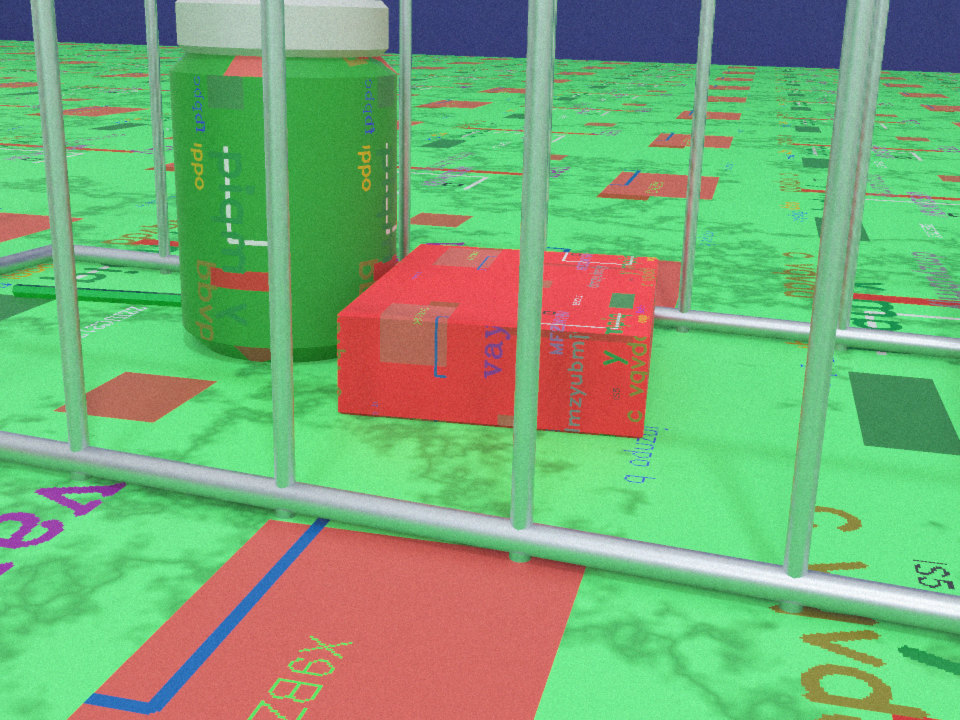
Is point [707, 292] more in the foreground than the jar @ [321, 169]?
no
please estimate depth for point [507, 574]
204 millimetres
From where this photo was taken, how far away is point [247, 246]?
308 millimetres
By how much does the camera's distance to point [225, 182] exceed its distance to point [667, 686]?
134 millimetres
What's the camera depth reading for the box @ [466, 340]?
271 millimetres
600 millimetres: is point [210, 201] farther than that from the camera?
no
